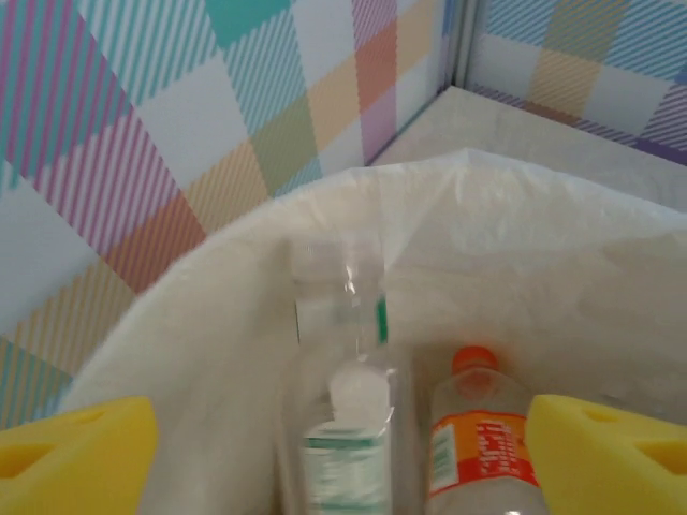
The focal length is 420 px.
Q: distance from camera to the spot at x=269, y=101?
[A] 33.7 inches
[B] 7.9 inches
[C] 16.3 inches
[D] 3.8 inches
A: C
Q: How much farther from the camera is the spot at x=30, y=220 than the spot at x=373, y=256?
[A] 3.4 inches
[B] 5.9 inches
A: A
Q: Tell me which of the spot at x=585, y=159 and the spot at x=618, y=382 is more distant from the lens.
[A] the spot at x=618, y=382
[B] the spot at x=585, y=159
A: B
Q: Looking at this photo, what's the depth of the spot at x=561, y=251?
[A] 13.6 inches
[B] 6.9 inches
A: B
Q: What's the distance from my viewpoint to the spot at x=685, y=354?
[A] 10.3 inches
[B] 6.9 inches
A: B
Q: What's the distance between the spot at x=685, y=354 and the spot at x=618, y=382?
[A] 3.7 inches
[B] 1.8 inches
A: B
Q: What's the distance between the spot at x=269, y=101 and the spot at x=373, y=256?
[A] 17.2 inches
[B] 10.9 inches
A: B
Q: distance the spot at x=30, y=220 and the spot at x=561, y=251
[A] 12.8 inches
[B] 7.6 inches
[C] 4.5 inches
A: A
